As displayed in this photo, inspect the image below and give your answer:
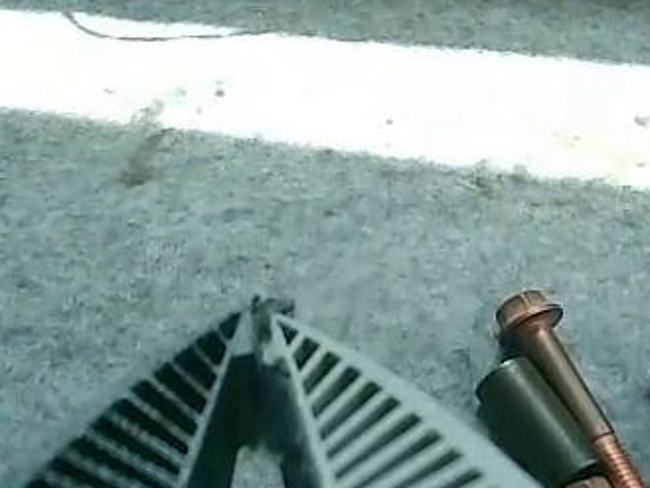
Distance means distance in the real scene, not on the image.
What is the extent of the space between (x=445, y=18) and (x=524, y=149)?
0.08 m

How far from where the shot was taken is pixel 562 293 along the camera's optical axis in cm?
28.1

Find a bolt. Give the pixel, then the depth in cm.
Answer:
(581,394), 24.7 cm

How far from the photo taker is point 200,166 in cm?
30.4

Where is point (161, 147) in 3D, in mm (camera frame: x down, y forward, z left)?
(-34, 309, 57)

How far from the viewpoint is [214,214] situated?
29.1 centimetres

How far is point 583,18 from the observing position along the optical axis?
0.37m

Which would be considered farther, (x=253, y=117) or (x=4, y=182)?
(x=253, y=117)

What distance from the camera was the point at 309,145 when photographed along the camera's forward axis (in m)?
0.31

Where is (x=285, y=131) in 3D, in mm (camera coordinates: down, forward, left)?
(-41, 318, 14)

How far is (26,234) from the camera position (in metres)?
0.28

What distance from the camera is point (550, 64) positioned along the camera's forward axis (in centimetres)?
35.1

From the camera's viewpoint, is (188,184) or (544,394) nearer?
(544,394)

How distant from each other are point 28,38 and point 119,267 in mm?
120

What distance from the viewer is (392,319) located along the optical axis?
0.27m

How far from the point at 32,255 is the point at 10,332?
28mm

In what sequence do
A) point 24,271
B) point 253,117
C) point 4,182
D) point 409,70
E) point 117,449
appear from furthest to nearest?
1. point 409,70
2. point 253,117
3. point 4,182
4. point 24,271
5. point 117,449

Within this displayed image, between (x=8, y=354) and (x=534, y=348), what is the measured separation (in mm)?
149
